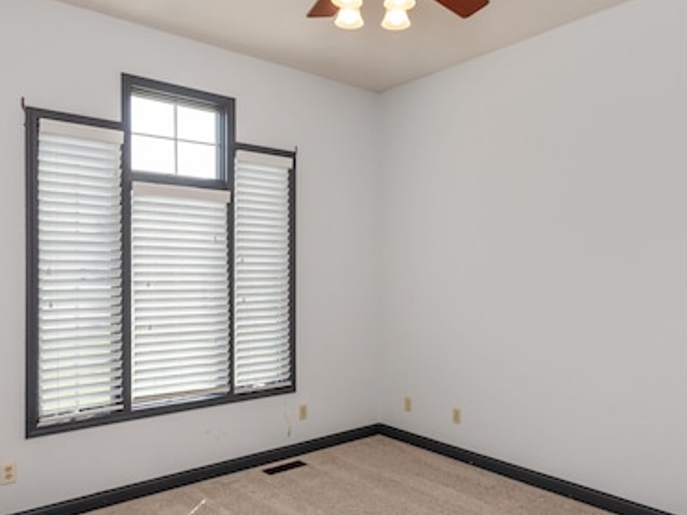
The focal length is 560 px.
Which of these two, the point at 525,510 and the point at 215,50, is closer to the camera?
the point at 525,510

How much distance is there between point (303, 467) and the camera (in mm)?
3991

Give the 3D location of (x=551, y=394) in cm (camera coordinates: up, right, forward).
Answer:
(-89, 135, 360)

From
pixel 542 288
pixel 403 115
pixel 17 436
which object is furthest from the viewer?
pixel 403 115

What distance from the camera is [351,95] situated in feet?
15.7

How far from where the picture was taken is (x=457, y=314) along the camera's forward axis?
4235 millimetres

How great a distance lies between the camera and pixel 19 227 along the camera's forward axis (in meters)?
3.13

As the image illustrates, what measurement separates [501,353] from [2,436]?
311 centimetres

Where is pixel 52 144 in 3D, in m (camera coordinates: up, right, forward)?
(0.64, -1.67, 3.26)

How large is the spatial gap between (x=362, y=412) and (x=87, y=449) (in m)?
2.21

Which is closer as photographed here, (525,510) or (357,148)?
(525,510)

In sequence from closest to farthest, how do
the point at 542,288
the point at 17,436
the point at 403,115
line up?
the point at 17,436 → the point at 542,288 → the point at 403,115

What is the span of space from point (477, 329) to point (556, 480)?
1.13 meters

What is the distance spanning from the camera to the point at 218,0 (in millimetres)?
3257

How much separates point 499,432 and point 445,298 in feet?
3.47

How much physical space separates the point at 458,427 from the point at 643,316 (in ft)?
5.34

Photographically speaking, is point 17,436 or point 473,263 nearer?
point 17,436

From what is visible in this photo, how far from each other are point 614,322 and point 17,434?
11.4 feet

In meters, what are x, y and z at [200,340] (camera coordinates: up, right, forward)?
(-0.57, -0.98, 3.85)

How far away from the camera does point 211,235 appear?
3910 mm

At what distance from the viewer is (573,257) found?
3511 mm

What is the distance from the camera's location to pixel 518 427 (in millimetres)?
3790

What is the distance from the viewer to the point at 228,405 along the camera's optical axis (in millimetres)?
3945
